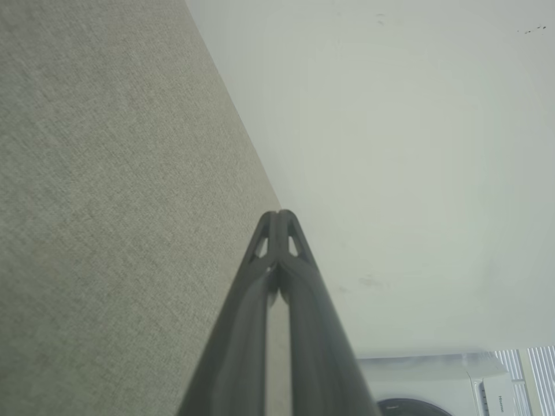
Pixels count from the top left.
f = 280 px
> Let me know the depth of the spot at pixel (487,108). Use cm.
56.7
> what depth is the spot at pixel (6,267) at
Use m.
0.125
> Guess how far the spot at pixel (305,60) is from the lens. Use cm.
54.1
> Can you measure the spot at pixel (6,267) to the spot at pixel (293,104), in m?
0.553
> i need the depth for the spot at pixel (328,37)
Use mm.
512
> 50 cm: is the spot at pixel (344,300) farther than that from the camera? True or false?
True
